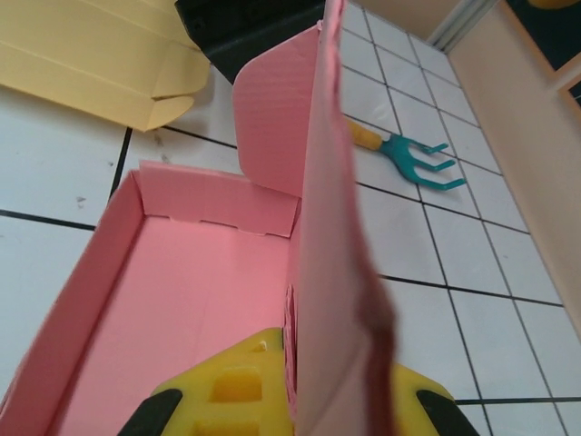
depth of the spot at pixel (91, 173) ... 23.4 centimeters
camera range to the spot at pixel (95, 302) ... 17.7 centimeters
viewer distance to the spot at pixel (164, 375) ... 17.9 centimeters
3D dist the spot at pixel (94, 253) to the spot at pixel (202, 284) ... 6.3 centimeters
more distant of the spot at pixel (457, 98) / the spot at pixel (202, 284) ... the spot at pixel (457, 98)
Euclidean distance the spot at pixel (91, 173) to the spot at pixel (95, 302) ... 9.7 centimeters
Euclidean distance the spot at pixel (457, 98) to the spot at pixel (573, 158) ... 19.9 centimeters
